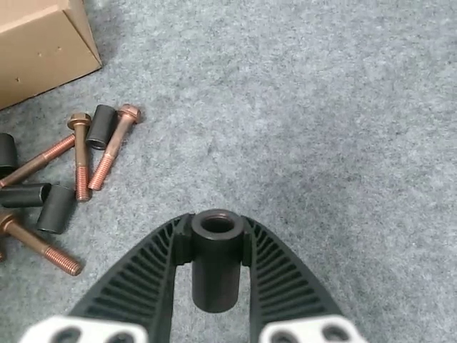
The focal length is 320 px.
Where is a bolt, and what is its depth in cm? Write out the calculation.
Pixel: (129, 113)
Opposite edges: (92, 188), (133, 106)
Size in pixels = sqrt((133 - 92)^2 + (188 - 106)^2) = 92 px
Physical size ≈ 7.4 cm
Distance from the camera = focal length * physical size / size in pixels = 320 * 7.4 / 92 = 25.7 cm
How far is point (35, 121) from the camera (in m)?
0.289
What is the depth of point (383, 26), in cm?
29.8
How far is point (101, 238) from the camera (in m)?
0.241
